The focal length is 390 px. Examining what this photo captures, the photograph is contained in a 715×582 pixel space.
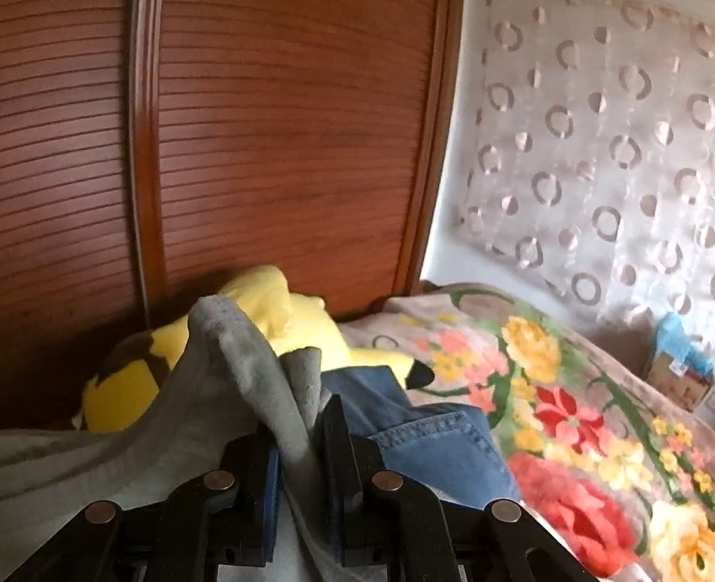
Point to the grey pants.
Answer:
(71, 474)

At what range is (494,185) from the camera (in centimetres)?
176.8

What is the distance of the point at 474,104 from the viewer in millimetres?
1697

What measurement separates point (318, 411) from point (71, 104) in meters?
0.581

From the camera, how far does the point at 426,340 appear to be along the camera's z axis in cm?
86.5

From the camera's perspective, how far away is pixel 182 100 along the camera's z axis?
493 mm

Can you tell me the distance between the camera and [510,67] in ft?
4.899

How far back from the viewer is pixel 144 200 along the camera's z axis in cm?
51.3

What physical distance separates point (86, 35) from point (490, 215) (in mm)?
1801

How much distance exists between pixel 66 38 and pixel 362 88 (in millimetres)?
567

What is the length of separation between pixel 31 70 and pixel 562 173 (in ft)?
5.960

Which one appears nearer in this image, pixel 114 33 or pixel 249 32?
pixel 114 33

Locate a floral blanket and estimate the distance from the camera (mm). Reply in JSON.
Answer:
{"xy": [592, 455], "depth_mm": 667}

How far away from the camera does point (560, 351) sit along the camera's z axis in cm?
96.7

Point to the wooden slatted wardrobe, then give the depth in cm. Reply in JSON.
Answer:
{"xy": [59, 141], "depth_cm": 41.0}

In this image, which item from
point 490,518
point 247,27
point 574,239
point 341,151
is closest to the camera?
point 490,518

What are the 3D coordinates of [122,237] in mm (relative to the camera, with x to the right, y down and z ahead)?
(-384, -92, 549)

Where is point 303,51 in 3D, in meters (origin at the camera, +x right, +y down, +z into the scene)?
(-0.081, -0.432, 0.596)

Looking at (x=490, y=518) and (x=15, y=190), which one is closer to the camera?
(x=490, y=518)

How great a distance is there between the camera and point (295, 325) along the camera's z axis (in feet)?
1.653
